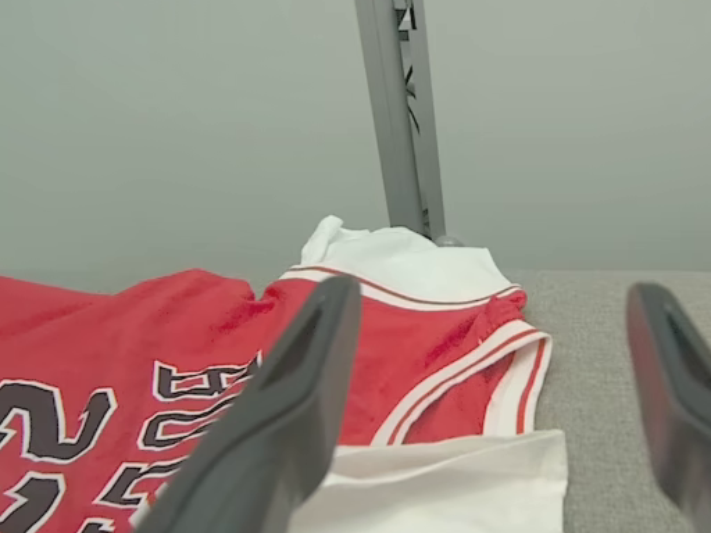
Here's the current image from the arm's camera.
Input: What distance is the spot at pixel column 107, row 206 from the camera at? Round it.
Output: 36 inches
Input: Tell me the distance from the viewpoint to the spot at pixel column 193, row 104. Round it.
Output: 31 inches
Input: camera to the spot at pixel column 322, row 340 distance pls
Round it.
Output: 4 inches
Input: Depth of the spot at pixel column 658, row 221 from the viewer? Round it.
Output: 26 inches
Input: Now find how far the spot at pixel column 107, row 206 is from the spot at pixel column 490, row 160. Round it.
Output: 19 inches
